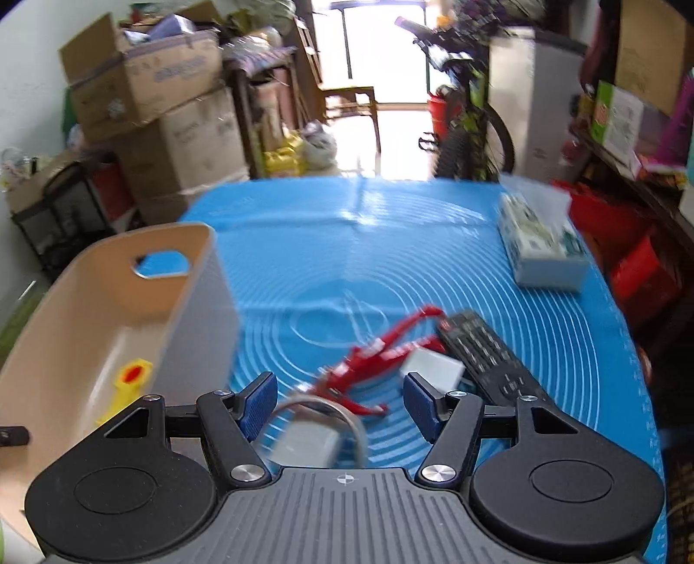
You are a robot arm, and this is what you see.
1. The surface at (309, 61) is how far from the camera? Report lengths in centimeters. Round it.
146 cm
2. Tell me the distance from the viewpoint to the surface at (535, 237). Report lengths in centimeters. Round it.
32 cm
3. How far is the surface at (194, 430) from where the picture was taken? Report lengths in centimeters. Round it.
8 cm
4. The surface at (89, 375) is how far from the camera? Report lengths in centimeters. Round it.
28 cm
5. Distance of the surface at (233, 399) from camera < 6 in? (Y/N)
Y
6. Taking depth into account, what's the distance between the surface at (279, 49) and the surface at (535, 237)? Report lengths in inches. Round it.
62 in
